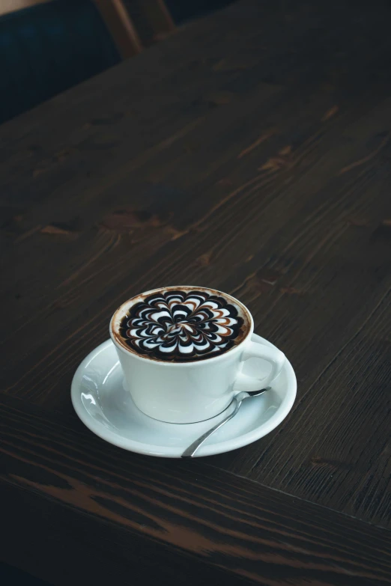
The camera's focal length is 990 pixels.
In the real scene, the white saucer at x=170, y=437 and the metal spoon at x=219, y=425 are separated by 34 mm, point to point.
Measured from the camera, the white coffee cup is 660 mm away.
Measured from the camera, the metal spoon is 678 mm away.
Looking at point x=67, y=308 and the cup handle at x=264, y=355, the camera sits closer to the cup handle at x=264, y=355.
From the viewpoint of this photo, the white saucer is 674 mm away.
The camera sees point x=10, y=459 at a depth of 685 mm.
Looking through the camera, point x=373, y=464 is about 666 mm away.
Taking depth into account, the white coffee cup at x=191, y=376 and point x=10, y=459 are 141 mm apart.
